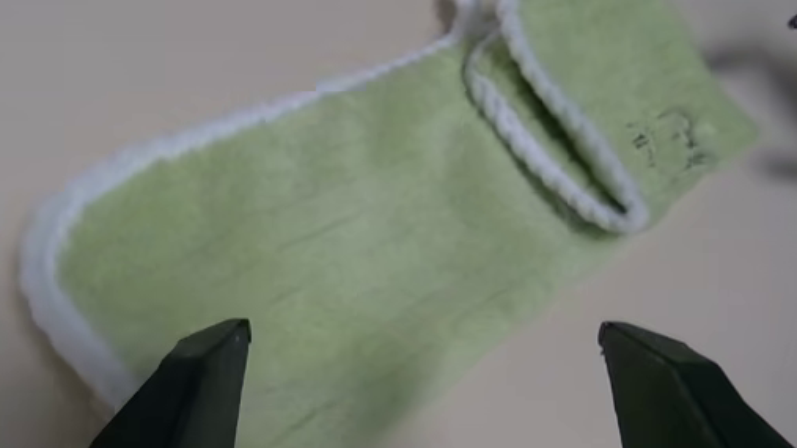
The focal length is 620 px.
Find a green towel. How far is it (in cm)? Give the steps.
Location: (360, 216)
Edges: (305, 93), (483, 352)
Span in pixels = √((483 − 305)² + (352 − 93)²) = 314 px
Physical span ≈ 12.2 cm
Distance from the camera = focal length × physical span ÷ span in pixels = 620 × 12.2 ÷ 314 = 24.1 cm
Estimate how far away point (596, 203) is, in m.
0.258
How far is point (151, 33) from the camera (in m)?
0.235
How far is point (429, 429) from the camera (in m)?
0.209
